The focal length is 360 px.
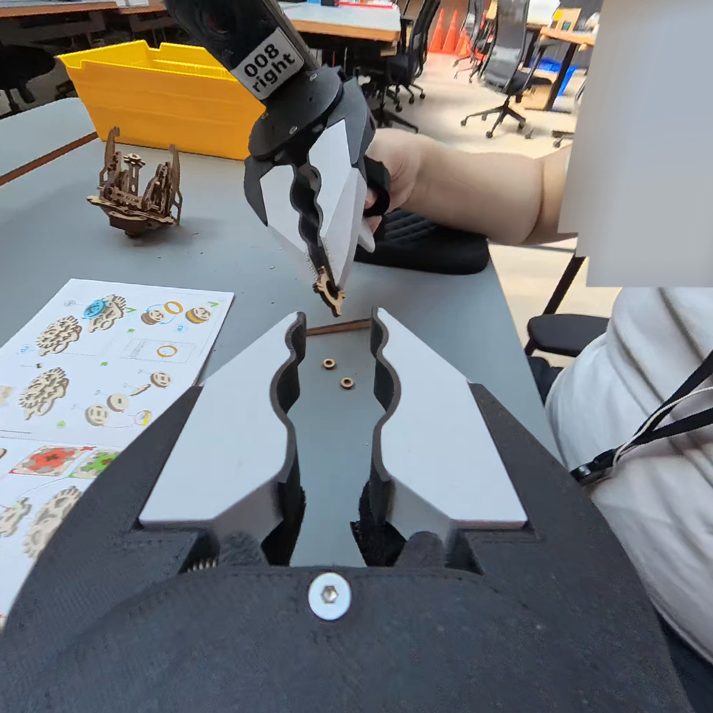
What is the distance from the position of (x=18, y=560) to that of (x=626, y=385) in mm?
384

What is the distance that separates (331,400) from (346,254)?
0.352ft

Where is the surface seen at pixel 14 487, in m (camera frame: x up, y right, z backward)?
(-0.063, -0.166, -0.169)

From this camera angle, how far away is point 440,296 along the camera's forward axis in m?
0.345

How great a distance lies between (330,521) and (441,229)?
316mm

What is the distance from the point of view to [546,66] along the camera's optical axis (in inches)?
159.64

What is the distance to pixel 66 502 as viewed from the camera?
0.547ft

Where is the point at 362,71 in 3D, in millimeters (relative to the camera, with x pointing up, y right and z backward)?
(2289, 40, -2814)

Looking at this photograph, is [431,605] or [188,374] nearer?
[431,605]

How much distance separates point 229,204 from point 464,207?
0.275 meters

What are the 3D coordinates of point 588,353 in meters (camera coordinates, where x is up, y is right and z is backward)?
(0.004, 0.217, -0.349)

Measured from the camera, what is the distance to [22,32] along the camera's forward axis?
162.6 centimetres

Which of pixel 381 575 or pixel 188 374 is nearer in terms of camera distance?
pixel 381 575

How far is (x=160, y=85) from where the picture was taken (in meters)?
0.454

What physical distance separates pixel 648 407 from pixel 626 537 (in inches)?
3.73

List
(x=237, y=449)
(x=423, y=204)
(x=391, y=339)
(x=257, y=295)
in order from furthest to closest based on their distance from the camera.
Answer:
(x=423, y=204) > (x=257, y=295) > (x=391, y=339) > (x=237, y=449)

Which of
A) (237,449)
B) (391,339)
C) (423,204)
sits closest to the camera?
(237,449)

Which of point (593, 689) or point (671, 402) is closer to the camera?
point (593, 689)

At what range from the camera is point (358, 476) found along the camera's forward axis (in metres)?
0.213

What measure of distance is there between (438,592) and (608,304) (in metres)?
1.987

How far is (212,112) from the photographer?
475mm

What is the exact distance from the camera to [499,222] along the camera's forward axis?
367mm

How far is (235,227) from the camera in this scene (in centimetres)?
39.3
